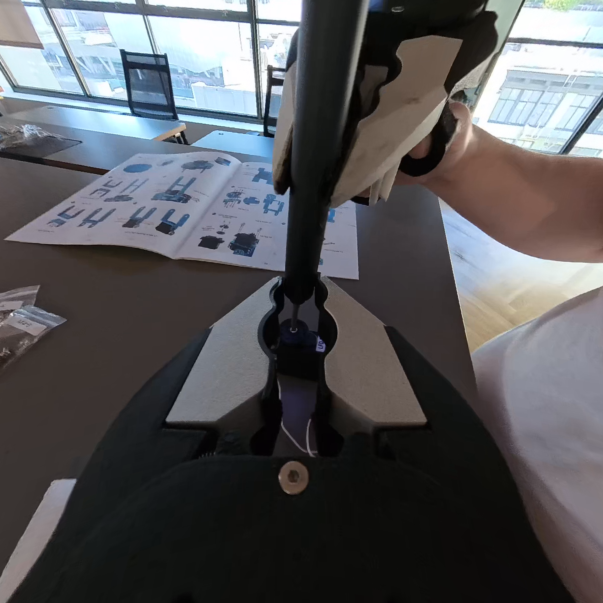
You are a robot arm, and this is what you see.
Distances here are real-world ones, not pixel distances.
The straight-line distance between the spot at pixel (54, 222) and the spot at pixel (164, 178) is 0.16 m.
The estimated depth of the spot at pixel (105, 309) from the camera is 0.24 m.
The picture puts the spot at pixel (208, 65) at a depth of 2.87 m.
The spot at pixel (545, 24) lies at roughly 2.10 m from the camera.
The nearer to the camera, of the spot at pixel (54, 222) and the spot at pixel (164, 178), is the spot at pixel (54, 222).
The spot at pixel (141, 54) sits 2.04 m from the camera.
